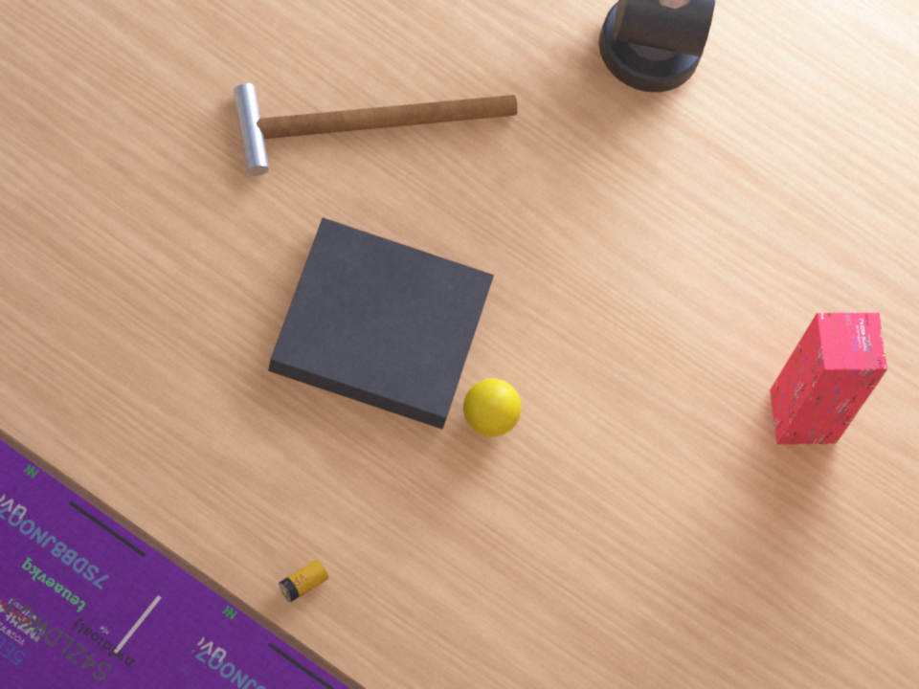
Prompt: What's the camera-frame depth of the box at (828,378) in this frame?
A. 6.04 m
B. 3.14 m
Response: B

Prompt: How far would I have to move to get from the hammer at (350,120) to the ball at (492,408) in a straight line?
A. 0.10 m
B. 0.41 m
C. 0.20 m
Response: B

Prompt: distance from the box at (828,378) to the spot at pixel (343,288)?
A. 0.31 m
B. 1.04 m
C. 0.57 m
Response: C

